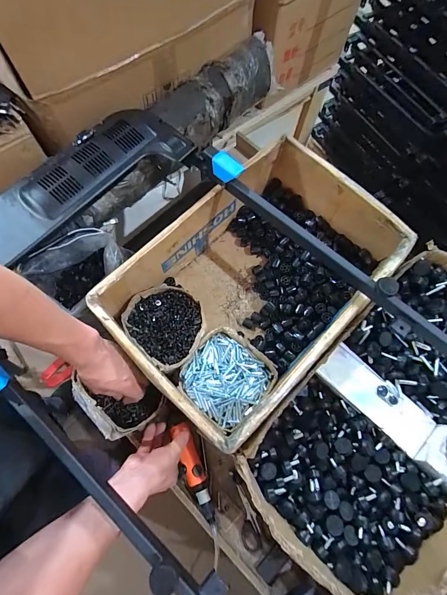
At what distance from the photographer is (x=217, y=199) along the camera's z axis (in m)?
0.598

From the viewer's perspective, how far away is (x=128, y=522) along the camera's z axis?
1.241 feet

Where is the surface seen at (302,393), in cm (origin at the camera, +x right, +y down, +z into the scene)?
(14.9, 18.1, 57.7)

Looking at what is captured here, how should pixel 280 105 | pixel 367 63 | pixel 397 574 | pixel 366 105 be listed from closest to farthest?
pixel 397 574 < pixel 280 105 < pixel 367 63 < pixel 366 105

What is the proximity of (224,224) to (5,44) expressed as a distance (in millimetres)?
464

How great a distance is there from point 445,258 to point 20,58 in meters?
0.807

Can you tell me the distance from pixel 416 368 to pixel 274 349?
0.902 feet

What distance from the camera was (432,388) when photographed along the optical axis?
0.600 metres

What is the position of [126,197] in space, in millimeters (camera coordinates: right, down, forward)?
(-197, -202, 616)

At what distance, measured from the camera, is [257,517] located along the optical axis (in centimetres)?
61.0

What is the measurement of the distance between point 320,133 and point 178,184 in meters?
0.928

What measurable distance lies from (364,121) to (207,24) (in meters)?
1.021

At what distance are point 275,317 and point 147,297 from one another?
10.87 inches

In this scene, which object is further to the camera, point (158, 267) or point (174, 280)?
point (174, 280)

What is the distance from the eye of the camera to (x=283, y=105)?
0.941 metres

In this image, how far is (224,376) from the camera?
58.6 cm

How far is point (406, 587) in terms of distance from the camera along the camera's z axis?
17.86 inches

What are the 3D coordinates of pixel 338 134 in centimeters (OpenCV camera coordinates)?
(54.5, -77.2, 144.3)

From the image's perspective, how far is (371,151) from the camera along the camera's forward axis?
4.701ft

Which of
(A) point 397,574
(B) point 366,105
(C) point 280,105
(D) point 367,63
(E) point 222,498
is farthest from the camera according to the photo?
(B) point 366,105

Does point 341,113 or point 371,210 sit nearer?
point 371,210

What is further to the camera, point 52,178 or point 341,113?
point 341,113

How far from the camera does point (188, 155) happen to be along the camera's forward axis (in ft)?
1.793
